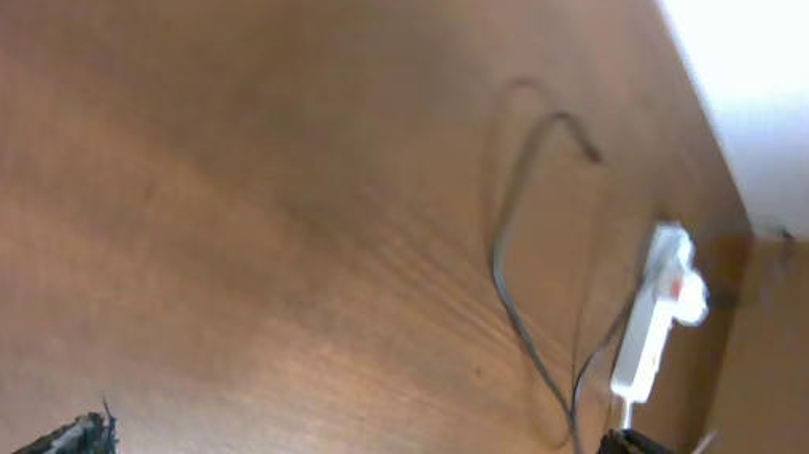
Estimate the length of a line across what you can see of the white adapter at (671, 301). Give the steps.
Real span ≈ 20.4 cm
Opposite edges: (641, 401), (691, 238)
Apparent span = sqrt((691 - 641)^2 + (401 - 238)^2) = 170 px
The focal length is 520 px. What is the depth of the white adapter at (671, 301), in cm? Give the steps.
Depth = focal length * real span / apparent span = 520 * 20.4 / 170 = 62.4 cm
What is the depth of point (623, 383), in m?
0.58
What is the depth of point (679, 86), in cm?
61.1
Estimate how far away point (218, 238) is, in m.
0.26
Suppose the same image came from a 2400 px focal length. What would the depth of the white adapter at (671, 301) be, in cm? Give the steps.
Depth = focal length * real span / apparent span = 2400 * 20.4 / 170 = 288.0 cm
